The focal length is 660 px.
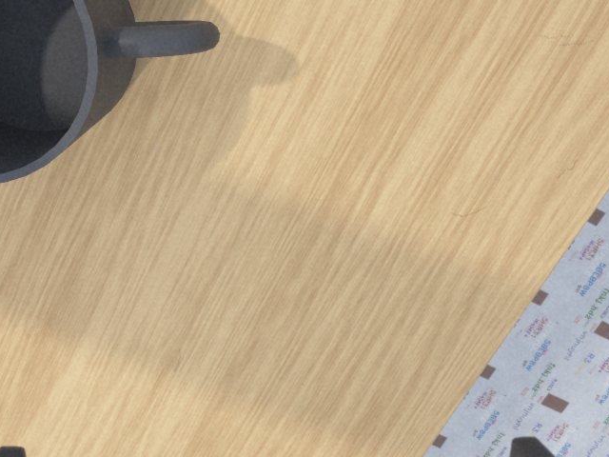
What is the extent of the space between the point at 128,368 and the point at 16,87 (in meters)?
0.146

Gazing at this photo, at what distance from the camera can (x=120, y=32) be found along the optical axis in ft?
0.696

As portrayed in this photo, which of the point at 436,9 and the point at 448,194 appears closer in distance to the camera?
the point at 436,9

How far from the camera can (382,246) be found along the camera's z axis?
1.051ft

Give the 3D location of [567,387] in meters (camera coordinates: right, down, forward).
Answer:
(0.565, 0.341, 1.450)

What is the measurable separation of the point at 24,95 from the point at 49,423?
0.168 meters

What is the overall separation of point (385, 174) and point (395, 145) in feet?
0.047

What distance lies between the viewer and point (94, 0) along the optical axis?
21.3 centimetres

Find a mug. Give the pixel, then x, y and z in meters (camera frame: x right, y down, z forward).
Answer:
[7, 79], at (-0.126, -0.063, 0.276)

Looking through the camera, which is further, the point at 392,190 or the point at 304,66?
the point at 392,190

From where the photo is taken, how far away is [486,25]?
0.951ft

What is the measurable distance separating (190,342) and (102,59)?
16.2cm

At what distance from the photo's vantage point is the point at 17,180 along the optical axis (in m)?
0.295

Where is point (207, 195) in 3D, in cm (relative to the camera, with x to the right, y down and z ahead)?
(-4.5, -1.5, 30.5)

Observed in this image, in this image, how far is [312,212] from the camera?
0.312m

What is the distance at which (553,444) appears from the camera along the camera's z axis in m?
1.498

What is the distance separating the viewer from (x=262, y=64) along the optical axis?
28.7cm
